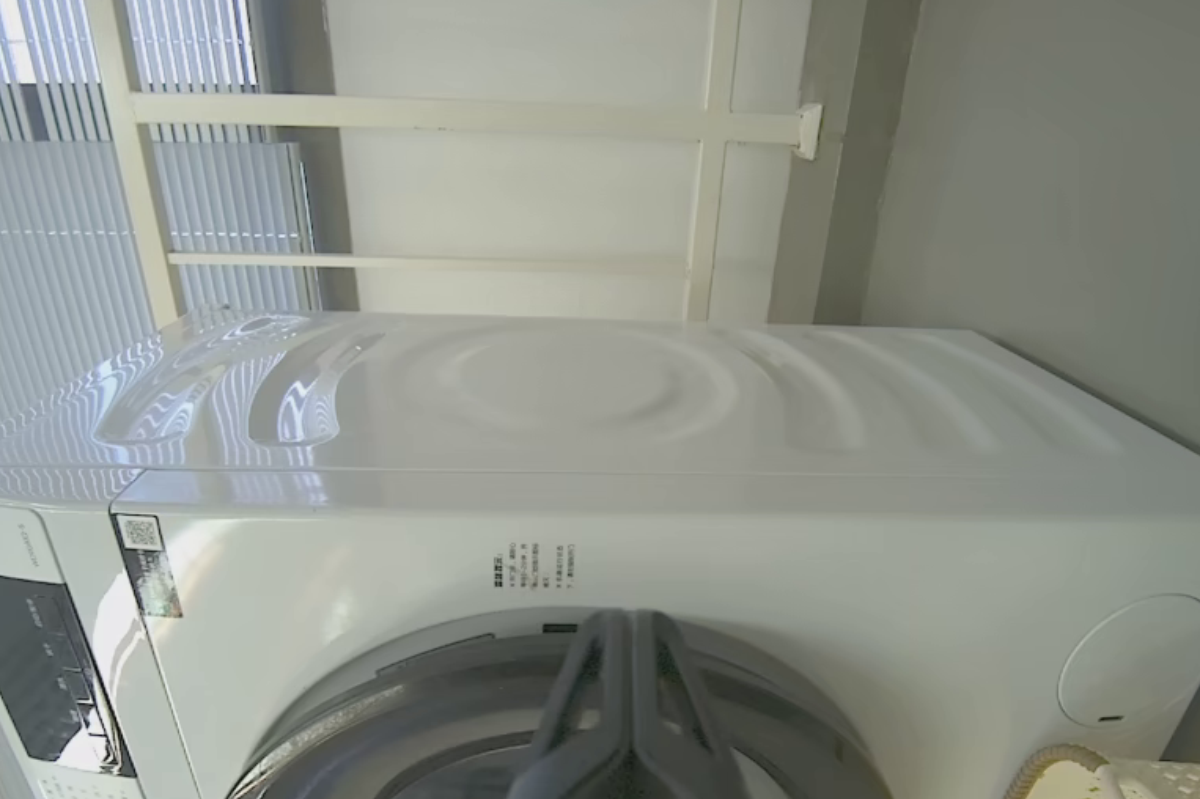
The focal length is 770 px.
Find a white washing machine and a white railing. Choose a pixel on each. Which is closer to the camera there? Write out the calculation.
White washing machine: pixel (282, 549), depth: about 41.7 cm
White railing: pixel (708, 125), depth: about 109.7 cm
Comparison: 41.7 < 109.7
Closer to the camera: white washing machine
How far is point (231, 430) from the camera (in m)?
0.496
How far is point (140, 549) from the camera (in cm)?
41.0
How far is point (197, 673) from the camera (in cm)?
45.0
